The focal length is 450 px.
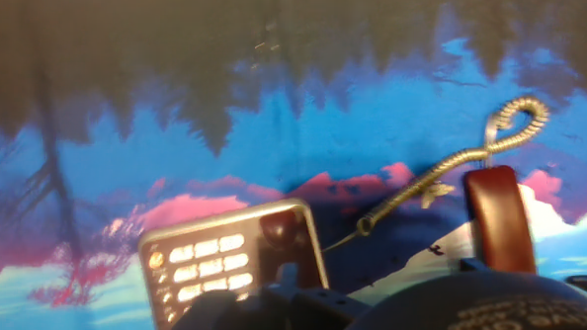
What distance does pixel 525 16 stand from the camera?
42.9 centimetres

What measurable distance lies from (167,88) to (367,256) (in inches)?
10.19

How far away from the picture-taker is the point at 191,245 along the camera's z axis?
1.379ft

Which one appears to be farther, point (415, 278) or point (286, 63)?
point (415, 278)

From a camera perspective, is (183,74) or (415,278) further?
(415,278)

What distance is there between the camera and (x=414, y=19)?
1.401 ft

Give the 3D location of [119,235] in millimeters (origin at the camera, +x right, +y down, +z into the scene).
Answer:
(-173, 70, 449)

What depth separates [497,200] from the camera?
0.43 metres

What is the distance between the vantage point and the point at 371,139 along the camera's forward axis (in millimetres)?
441

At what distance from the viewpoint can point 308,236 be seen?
42.0cm

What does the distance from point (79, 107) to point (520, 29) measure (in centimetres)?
43.0

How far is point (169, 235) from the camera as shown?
421 mm

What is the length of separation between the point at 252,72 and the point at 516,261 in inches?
12.25

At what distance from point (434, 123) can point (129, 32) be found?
30.4 centimetres

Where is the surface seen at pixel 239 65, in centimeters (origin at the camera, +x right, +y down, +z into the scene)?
(-5.1, -9.5, 42.8)

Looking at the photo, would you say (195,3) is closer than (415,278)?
Yes

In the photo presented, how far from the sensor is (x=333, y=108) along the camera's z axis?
1.431 feet

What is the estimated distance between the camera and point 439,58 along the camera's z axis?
1.418ft

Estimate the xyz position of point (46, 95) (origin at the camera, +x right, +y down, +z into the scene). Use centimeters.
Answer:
(-23.3, -6.6, 42.8)

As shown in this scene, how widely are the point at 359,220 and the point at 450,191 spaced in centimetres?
10.0
